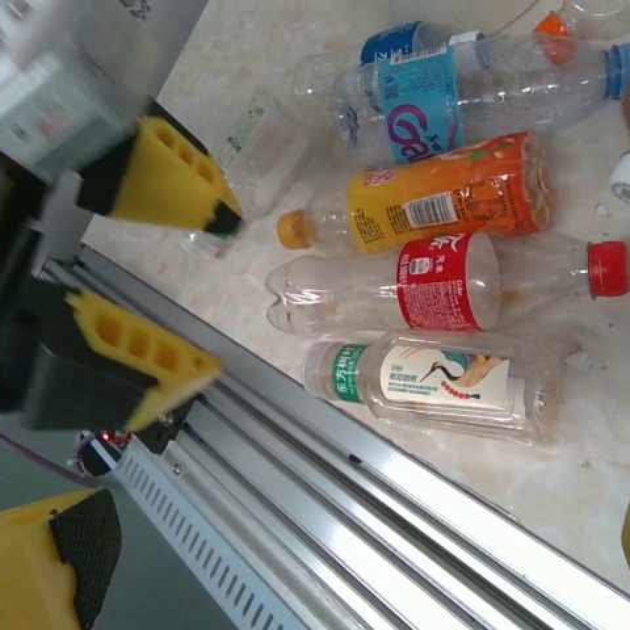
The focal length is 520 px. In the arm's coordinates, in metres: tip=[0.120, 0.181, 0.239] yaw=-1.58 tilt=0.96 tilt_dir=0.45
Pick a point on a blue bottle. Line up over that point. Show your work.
Blue bottle: at (420, 92)
Going straight down, the gripper lands at: (597, 517)
Error right in the image ≈ -0.051 m
Error up in the image ≈ 0.250 m
Image right, in the arm's axes = (cos(yaw), sin(yaw)) = (cos(-1.58), sin(-1.58)) = (-0.009, -1.000)
Image up, in the arm's axes = (-sin(yaw), cos(yaw)) = (1.000, -0.009)
Move = error right × image right + error up × image up = -0.051 × (-0.009, -1.000) + 0.250 × (1.000, -0.009) = (0.250, 0.049) m
Target = tip + move = (0.120, 0.181) + (0.250, 0.049) = (0.370, 0.230) m
Distance to move = √(0.250² + 0.049²) = 0.255 m
Lined up before moving (within 0.02 m)? 0.255 ≥ 0.02, so no
